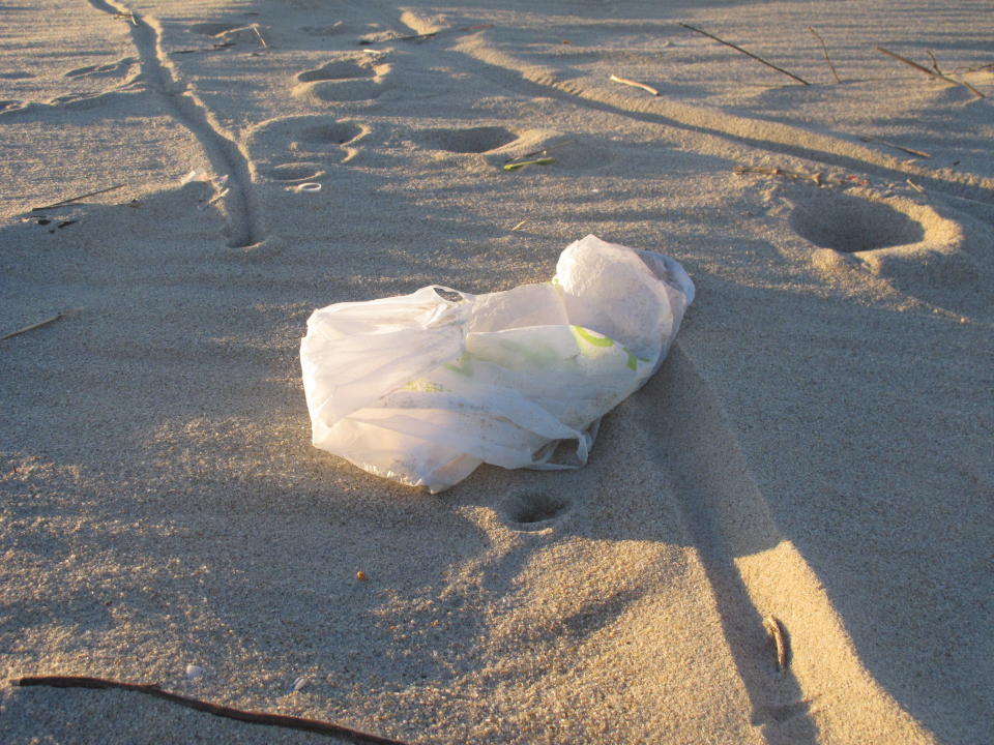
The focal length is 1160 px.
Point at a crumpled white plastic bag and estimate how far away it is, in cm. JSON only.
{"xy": [490, 365], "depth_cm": 98.0}
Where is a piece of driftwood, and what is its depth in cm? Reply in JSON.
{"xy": [746, 53], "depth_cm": 156.4}
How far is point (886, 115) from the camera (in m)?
1.458
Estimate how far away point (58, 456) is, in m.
0.965
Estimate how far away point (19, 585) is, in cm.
86.0
